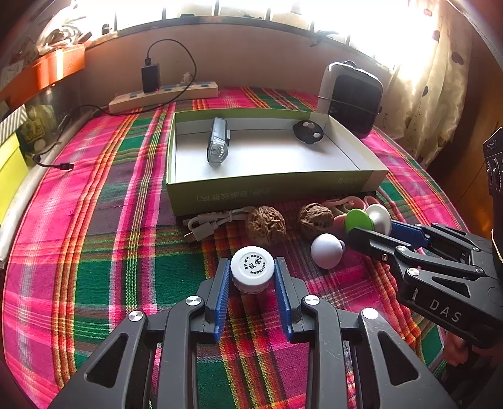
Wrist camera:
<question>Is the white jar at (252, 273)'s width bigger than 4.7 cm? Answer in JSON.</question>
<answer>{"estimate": false}</answer>
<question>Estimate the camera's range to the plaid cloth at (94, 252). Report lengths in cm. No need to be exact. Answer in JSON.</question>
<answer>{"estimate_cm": 12}</answer>
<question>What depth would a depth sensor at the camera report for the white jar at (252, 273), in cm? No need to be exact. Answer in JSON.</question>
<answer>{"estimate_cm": 11}</answer>
